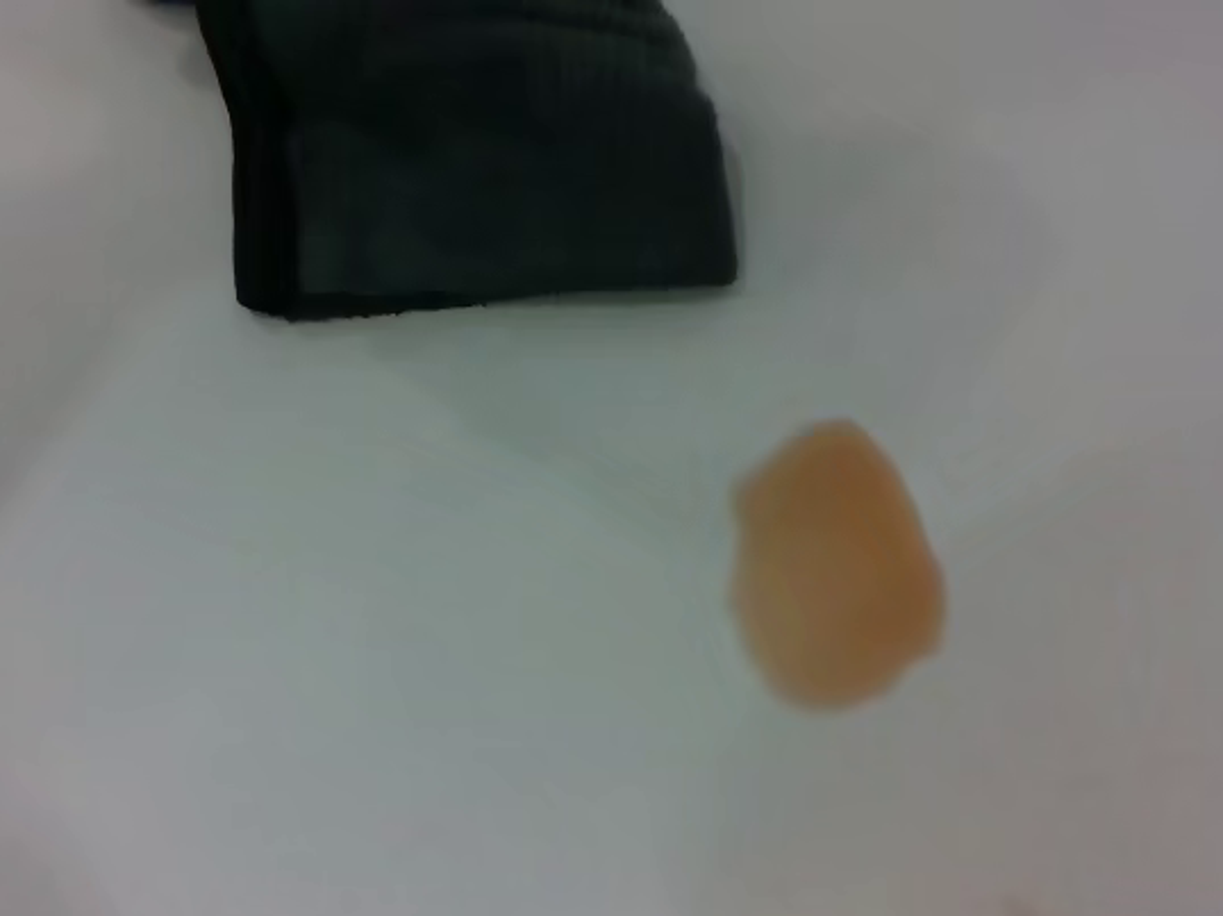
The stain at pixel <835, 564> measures 3.8 centimetres across.
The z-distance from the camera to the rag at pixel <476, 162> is 28.5 centimetres.
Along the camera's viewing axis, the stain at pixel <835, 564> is 25.2 centimetres out.
